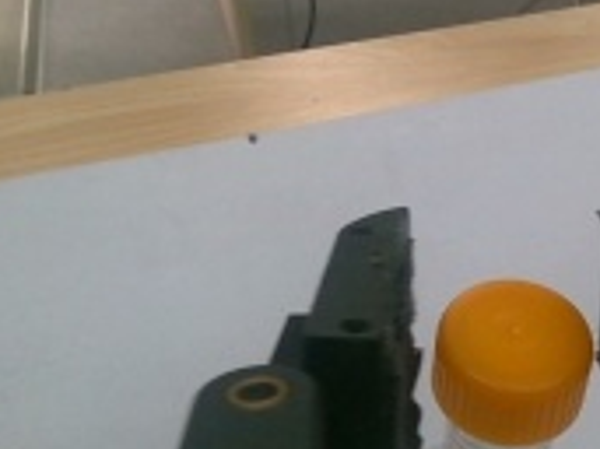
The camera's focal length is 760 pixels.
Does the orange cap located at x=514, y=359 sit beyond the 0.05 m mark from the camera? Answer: yes
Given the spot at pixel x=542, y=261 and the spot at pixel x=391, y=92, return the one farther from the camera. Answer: spot at pixel x=391, y=92
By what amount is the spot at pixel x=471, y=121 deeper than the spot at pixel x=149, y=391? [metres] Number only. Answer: 0.099
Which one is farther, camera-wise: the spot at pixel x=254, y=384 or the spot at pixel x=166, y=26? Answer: spot at pixel x=166, y=26
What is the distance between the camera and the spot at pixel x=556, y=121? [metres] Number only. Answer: 0.342
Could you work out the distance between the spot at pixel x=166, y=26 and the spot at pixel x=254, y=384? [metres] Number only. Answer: 1.957
